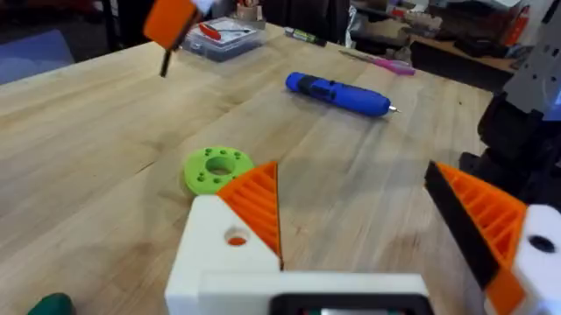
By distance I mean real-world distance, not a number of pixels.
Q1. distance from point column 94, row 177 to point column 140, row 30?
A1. Estimated: 247.0 cm.

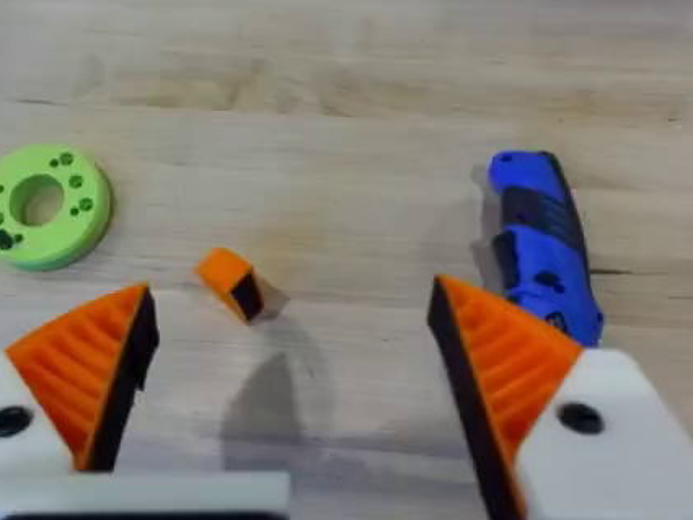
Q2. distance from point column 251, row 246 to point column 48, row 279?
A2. Estimated: 13.9 cm.

